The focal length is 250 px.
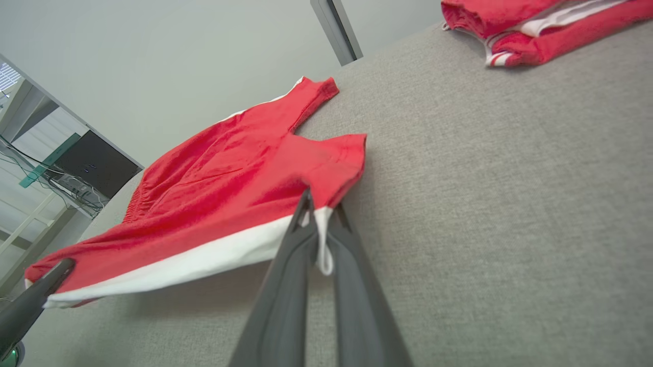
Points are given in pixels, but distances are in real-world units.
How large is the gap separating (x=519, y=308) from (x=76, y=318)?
0.430 meters

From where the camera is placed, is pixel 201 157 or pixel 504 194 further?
pixel 201 157

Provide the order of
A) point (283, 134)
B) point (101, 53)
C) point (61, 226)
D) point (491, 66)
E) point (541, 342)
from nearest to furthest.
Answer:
1. point (541, 342)
2. point (491, 66)
3. point (283, 134)
4. point (101, 53)
5. point (61, 226)

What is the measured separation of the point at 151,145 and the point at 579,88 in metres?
1.206

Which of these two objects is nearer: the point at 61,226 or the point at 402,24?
the point at 402,24

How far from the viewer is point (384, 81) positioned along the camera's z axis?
10.81 inches

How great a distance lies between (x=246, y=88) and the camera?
0.759 metres

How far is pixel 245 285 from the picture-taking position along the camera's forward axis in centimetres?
18.6

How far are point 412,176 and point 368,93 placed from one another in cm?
13.8

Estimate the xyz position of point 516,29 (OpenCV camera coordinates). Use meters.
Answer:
(0.157, -0.124, 0.198)

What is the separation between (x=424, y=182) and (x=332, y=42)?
59.6 centimetres

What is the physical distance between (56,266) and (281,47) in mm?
636

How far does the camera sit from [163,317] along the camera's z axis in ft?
0.683

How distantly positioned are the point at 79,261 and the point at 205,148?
0.190 metres

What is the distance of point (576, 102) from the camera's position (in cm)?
14.8

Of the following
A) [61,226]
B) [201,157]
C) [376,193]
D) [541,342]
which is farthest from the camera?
[61,226]

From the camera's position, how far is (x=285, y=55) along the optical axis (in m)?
0.674

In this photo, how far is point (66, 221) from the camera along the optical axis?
2.011 metres

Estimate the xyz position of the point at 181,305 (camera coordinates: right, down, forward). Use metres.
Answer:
(-0.120, 0.105, 0.206)

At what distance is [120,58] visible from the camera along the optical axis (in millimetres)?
735

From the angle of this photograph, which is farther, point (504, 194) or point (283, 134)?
point (283, 134)

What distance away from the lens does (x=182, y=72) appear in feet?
2.445

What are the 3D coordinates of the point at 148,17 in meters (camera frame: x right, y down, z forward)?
(-0.464, -0.430, 0.639)
